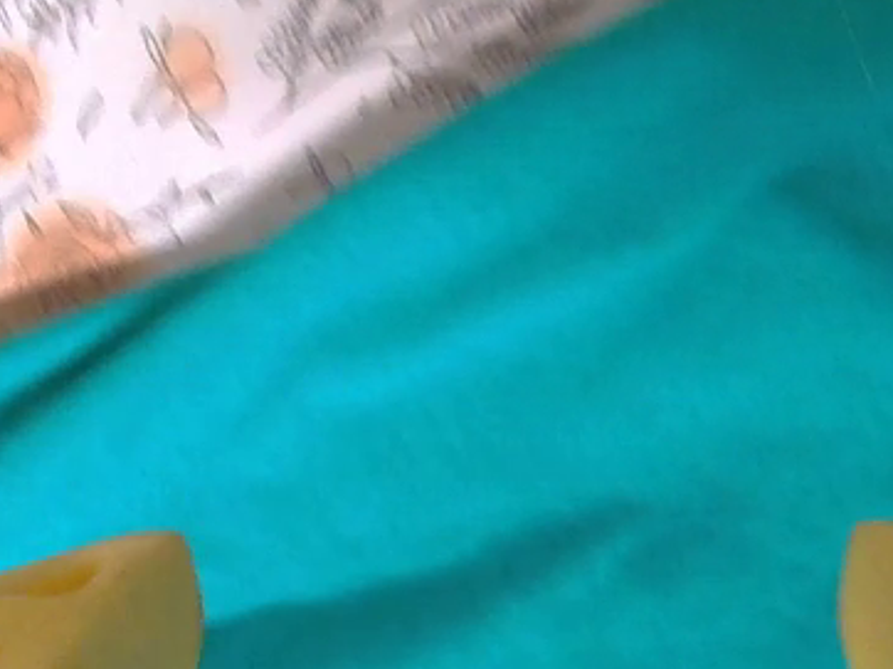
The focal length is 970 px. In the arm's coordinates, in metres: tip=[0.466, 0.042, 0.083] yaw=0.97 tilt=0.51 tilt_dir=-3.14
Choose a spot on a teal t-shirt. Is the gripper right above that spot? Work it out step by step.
Teal t-shirt: pixel (519, 450)
Spot straight below the gripper: (634, 420)
Error right in the picture ≈ -0.019 m
Error up in the picture ≈ -0.006 m
Picture right, in the arm's axes = (cos(yaw), sin(yaw)) = (cos(0.97), sin(0.97)) = (0.565, 0.825)
Picture up, in the arm's axes = (-sin(yaw), cos(yaw)) = (-0.825, 0.565)
Move = error right × picture right + error up × picture up = -0.019 × (0.565, 0.825) + (-0.006) × (-0.825, 0.565) = (-0.006, -0.019) m
Goal = tip + move = (0.466, 0.042) + (-0.006, -0.019) = (0.460, 0.023) m
Length of the move = √((-0.006)² + (-0.019)²) = 0.01992 m
Lined up (within 0.02 m)? 0.01992 < 0.02, so yes
